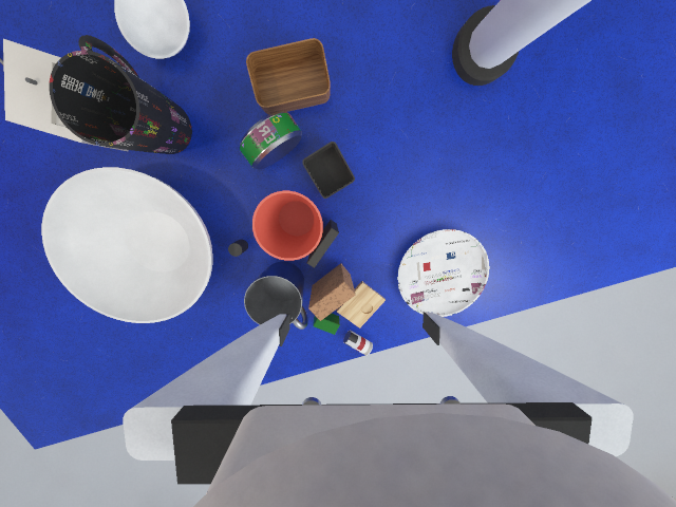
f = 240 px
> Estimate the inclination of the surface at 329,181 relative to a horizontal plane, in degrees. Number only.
0
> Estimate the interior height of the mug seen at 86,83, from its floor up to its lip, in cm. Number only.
11.0
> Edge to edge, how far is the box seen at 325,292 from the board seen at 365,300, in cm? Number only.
2.5
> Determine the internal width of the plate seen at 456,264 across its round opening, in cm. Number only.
15.8
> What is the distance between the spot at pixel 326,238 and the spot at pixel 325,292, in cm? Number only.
8.7
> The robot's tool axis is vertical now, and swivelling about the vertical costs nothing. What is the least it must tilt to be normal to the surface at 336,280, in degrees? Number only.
89
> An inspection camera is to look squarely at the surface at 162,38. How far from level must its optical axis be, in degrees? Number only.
90
